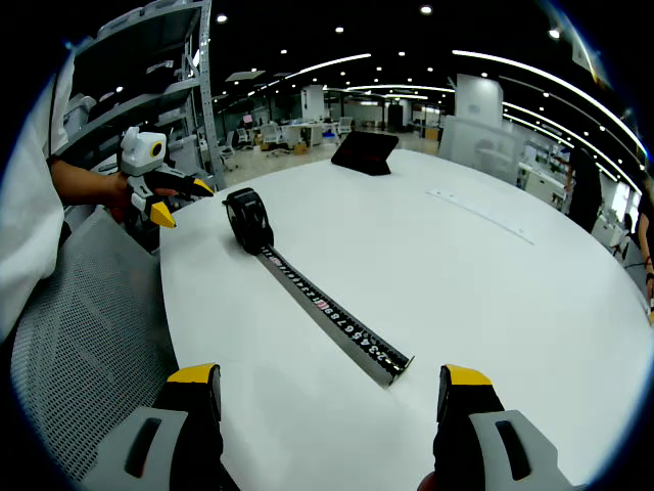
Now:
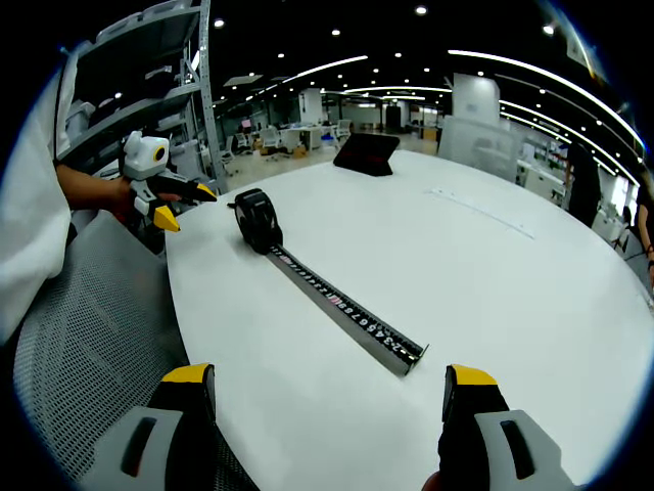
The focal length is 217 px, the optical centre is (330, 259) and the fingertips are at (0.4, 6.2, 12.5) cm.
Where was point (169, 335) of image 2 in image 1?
[159, 334]
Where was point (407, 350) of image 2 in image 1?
[392, 360]
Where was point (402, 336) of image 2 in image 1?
[388, 345]
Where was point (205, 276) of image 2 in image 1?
[198, 275]
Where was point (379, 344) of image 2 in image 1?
[364, 352]
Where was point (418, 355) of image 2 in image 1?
[403, 366]
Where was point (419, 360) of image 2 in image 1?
[404, 371]
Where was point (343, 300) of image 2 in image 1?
[330, 305]
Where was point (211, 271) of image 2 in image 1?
[203, 270]
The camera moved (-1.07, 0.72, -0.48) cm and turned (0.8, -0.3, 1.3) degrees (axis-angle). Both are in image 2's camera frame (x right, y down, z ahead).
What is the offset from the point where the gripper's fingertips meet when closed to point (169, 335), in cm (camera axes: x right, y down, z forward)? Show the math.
Match in image 1: (159, 334)
Lens distortion: too large to triangulate
Depth by eye: about 21.6 cm
Right of the camera: about -21.5 cm
Down from the camera: about 10.1 cm
From the fingertips = (right, down, depth) - fingertips = (-21.5, 10.1, 21.6) - (0.4, 6.2, 12.5) = (-21.9, 3.9, 9.1) cm
Is that point where the fingertips would close? no
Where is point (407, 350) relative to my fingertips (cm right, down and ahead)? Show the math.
Match in image 1: (392, 360)
Lens distortion: large, but it has little effect on this depth
With the camera's turn undone = (392, 360) rotated by (-0.8, 0.3, -1.3) degrees = (396, 362)
Parallax in y = 362 - 350 = 12 px
Pixels from centre = 362 - 259 = 103 px
Depth = (focal length * move down - pixels from centre * move ahead) / parallax = (217 * 0.72 - 103 * (-0.48)) / 12 = (156.24 - (-49.44)) / 12 = 205.68 / 12 = 17.1 cm
Right of the camera: about 6.8 cm
Down from the camera: about 8.1 cm
From the fingertips = (right, down, depth) - fingertips = (6.8, 8.1, 17.1) - (0.4, 6.2, 12.5) = (6.4, 1.9, 4.6) cm
Is that point where the fingertips would close? no
